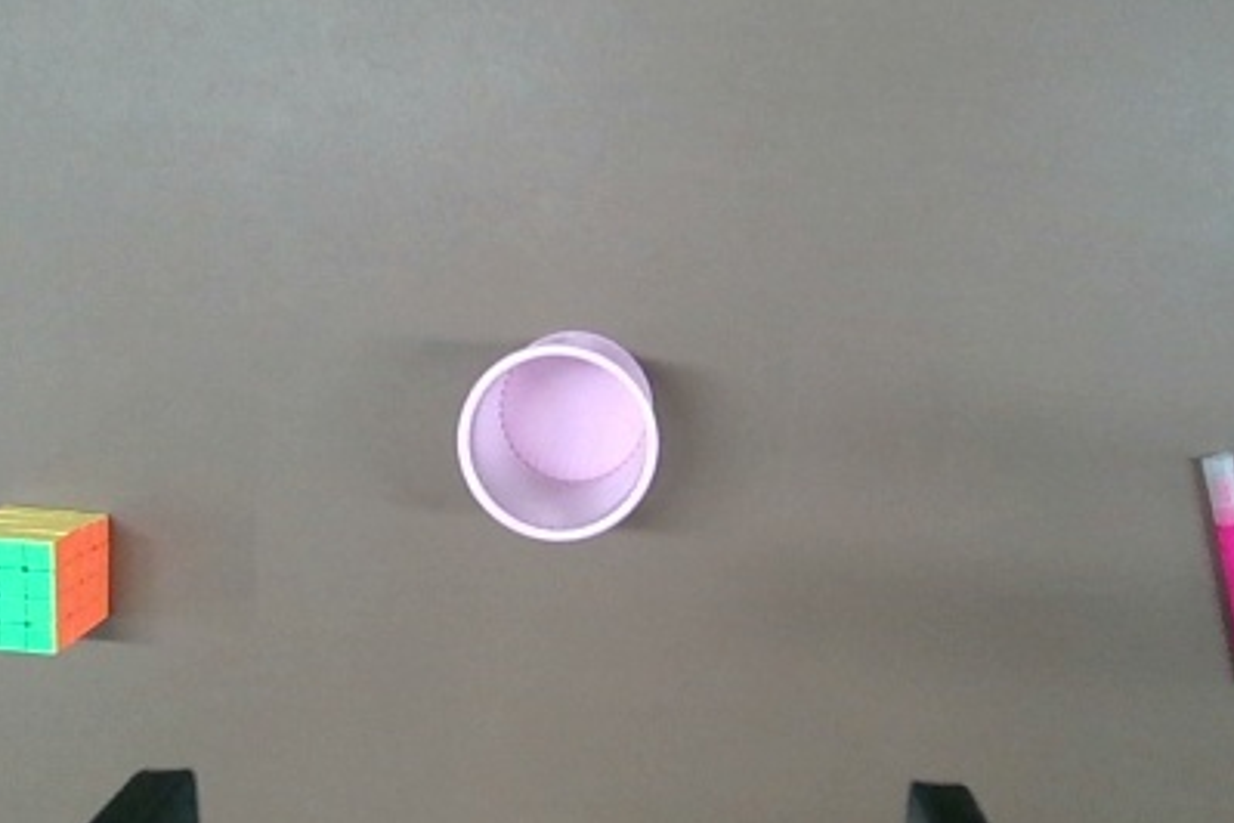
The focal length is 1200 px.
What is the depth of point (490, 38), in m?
0.610
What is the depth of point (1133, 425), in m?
0.625
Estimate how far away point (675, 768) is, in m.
0.663
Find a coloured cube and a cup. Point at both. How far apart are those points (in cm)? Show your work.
Coloured cube: at (23, 573), depth ≈ 60.2 cm
Cup: at (561, 434), depth ≈ 62.9 cm
Difference in the image plane ≈ 27.9 cm
Depth difference = 62.9 − 60.2 = 2.7 cm
Total distance = √(difference in the image plane² + depth difference²) = √(27.9² + 2.7²) = 28.0 cm
